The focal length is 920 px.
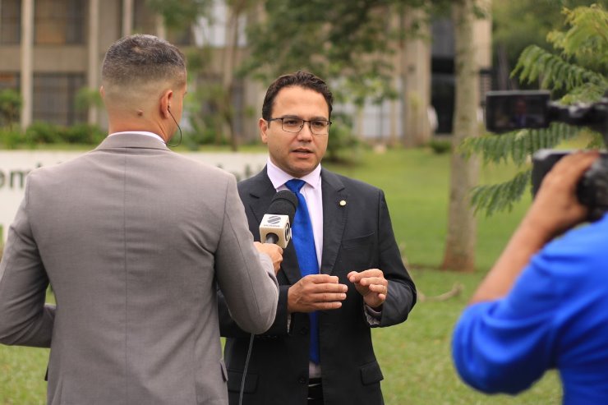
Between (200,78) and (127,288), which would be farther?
(200,78)

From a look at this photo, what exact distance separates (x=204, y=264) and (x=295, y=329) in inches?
41.9

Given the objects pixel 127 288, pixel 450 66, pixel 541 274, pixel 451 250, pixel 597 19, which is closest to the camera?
pixel 541 274

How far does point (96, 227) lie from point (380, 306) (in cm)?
144

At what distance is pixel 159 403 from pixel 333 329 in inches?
46.7

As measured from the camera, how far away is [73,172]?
3082 millimetres

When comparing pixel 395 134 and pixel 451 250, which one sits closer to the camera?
pixel 451 250

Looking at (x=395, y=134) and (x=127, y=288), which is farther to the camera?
(x=395, y=134)

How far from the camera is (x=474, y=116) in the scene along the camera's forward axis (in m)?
16.9

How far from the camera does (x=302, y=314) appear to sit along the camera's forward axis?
13.3ft

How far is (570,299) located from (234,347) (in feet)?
7.46

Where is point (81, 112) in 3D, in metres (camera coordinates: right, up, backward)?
(-11.78, 4.75, -48.75)

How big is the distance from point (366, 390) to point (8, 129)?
990 inches

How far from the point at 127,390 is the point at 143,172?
0.72m

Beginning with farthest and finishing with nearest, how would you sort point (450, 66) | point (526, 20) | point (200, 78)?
point (450, 66)
point (200, 78)
point (526, 20)

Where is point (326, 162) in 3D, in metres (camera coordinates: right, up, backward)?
(0.90, 1.61, -36.75)

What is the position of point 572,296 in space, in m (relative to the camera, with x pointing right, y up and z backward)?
(0.60, -0.21, -2.06)

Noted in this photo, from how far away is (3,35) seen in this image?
48906 millimetres

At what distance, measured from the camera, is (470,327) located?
2.23 meters

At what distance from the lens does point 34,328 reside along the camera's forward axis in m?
3.15

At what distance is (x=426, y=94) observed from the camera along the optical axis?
173 ft

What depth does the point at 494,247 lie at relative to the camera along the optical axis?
20.9m

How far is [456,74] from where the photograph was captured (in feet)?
55.7
